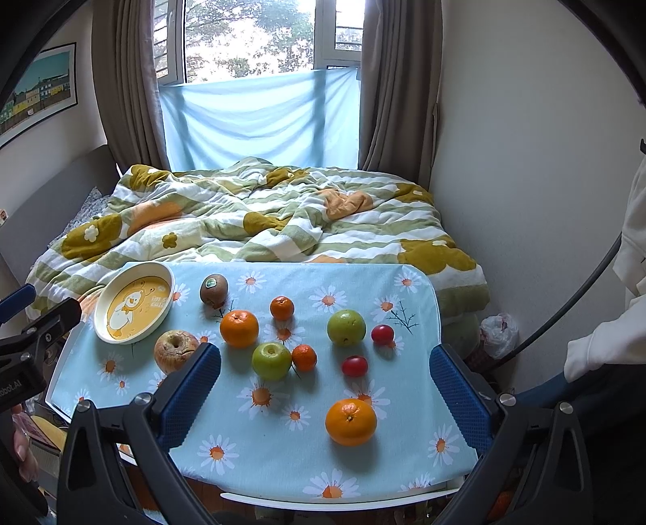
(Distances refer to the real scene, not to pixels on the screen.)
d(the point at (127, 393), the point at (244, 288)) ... 280 mm.
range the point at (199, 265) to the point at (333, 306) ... 287 mm.
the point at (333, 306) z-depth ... 404 mm.
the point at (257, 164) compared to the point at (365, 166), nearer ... The point at (257, 164).
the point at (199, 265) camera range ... 466 mm.
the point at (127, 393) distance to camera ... 260 mm.
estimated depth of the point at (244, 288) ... 425 mm.
